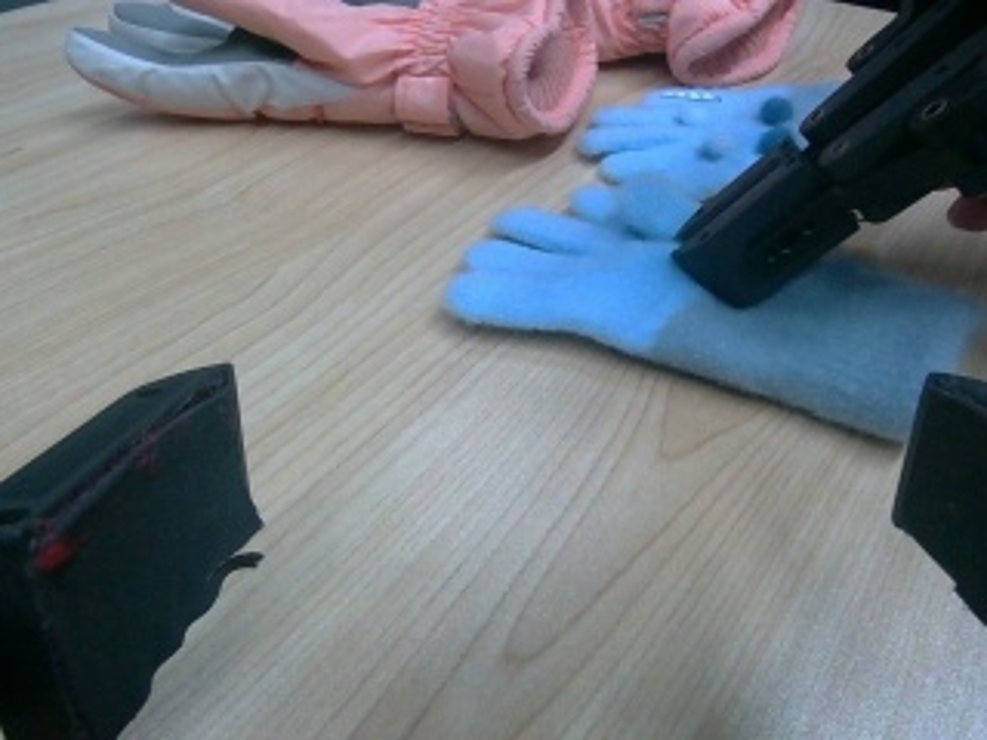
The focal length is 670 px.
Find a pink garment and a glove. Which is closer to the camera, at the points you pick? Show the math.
Pink garment: at (479, 66), depth ≈ 23.2 cm
Glove: at (834, 349), depth ≈ 16.5 cm
Depths: 16.5 < 23.2
Answer: glove
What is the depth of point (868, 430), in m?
0.158
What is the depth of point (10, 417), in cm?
16.5
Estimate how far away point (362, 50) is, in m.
0.247
